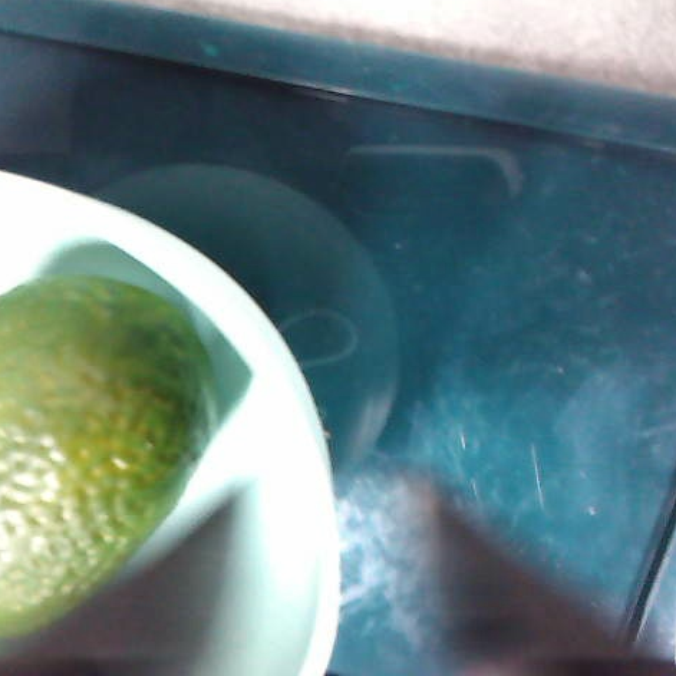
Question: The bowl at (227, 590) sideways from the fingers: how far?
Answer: Approximately 2 centimetres left.

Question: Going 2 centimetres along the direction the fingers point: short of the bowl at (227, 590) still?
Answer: No.

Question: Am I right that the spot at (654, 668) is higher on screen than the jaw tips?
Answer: No.

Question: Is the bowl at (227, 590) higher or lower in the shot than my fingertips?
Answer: In the shot, the bowl at (227, 590) appears lower than the fingertips.

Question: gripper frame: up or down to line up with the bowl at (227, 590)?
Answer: Shift down.

